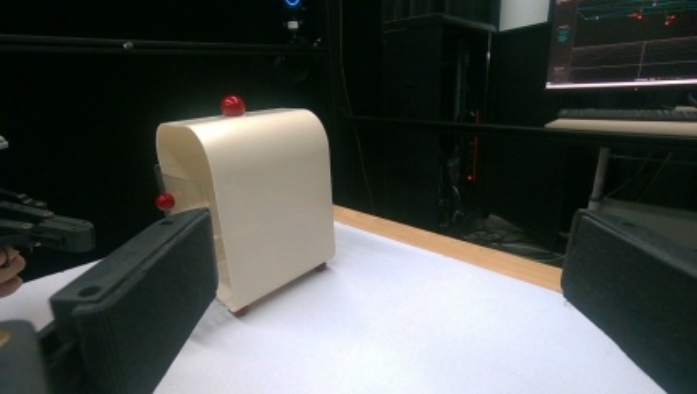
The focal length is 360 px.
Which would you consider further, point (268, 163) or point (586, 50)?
point (586, 50)

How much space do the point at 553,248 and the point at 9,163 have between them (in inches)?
85.61

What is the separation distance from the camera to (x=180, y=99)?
1228mm

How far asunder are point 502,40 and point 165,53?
1709 millimetres

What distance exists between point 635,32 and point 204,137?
159.8 cm

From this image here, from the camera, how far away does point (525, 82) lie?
6.177 ft

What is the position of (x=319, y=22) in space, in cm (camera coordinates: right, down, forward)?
(-12.5, -75.2, 152.7)

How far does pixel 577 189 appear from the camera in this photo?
1.762 m

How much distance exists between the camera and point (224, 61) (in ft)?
4.323

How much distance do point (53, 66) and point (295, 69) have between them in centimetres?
82.7

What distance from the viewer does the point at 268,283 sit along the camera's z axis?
410 millimetres

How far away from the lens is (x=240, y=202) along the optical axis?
0.362 meters

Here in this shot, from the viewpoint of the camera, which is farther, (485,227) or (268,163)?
(485,227)

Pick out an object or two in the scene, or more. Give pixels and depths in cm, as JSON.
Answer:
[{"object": "monitor", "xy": [623, 41], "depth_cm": 130.7}]

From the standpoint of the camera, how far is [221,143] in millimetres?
343

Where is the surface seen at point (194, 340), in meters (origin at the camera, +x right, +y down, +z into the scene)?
(-0.158, 0.148, 0.365)

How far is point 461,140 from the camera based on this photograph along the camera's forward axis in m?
2.225

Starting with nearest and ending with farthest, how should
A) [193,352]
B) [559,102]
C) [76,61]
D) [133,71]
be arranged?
[193,352] < [76,61] < [133,71] < [559,102]
